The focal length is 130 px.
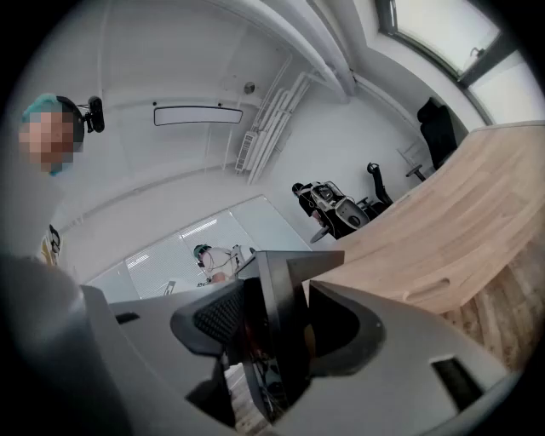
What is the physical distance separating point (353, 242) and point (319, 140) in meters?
2.210

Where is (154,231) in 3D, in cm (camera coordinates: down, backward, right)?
(22.4, -177.9, -210.4)

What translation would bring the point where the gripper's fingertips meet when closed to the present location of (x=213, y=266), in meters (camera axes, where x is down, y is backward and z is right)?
(0.398, -0.986, -0.560)

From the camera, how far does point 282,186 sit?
316.3 centimetres

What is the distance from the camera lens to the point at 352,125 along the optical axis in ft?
5.644

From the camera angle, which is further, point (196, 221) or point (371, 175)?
point (196, 221)

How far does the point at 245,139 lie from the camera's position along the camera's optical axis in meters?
2.202

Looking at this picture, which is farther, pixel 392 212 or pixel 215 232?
pixel 215 232

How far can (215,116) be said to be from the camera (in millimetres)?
1398

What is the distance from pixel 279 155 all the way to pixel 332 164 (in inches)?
49.74

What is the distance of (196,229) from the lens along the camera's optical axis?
214.8cm

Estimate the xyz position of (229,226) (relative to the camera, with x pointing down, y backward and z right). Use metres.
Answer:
(0.153, -2.482, -0.892)

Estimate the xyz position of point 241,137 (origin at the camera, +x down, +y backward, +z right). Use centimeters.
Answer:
(-183.3, -259.4, -74.6)

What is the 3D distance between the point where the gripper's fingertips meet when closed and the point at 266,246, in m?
2.541

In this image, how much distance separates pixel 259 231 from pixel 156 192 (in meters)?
2.332

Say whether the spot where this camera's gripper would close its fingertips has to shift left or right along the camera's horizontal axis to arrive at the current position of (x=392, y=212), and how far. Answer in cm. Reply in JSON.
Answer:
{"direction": "right", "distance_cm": 72.0}

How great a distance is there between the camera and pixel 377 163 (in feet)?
5.641

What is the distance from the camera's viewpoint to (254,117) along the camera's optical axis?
2307 mm

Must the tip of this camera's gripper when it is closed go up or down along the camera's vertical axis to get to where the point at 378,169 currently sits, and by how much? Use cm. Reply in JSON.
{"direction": "up", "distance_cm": 74.3}

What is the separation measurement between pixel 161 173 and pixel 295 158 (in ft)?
9.167

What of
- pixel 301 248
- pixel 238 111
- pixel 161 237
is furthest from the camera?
pixel 301 248

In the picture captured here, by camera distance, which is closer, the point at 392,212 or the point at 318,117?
the point at 392,212

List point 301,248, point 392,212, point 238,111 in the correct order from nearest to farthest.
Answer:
point 392,212 < point 238,111 < point 301,248

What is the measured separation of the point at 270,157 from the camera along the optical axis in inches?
120.44

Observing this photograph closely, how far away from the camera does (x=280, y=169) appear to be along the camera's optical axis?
9.912 ft

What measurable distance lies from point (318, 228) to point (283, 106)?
260.0cm

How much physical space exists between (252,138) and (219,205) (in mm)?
1512
